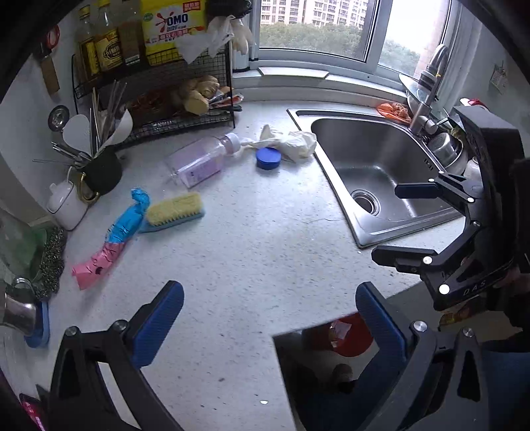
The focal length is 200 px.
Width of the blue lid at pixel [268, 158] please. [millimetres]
46 millimetres
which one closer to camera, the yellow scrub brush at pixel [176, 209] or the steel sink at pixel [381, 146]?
the yellow scrub brush
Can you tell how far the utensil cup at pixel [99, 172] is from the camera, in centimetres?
27.6 centimetres
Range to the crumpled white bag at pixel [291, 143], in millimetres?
366 millimetres
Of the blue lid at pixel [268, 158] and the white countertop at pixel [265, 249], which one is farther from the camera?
the blue lid
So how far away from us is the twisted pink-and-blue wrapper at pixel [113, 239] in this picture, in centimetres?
23.7 centimetres
